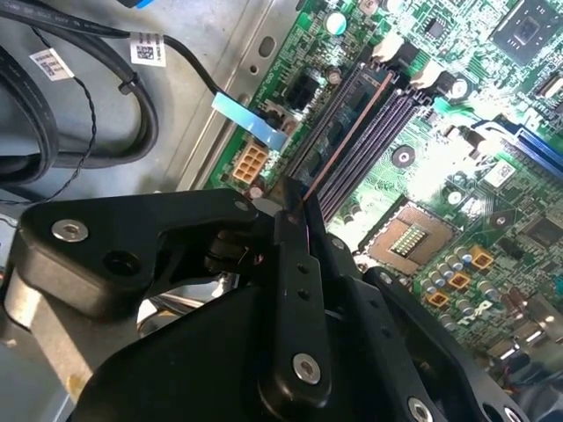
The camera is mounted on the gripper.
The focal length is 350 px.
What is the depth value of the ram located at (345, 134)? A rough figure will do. 165 mm
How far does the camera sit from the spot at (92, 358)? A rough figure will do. 60 mm
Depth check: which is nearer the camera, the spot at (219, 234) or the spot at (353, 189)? the spot at (219, 234)
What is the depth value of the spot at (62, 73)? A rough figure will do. 155 mm
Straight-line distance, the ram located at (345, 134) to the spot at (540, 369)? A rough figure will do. 193 mm
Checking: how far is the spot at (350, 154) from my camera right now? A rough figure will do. 170 mm
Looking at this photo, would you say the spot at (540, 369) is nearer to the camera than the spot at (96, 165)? no
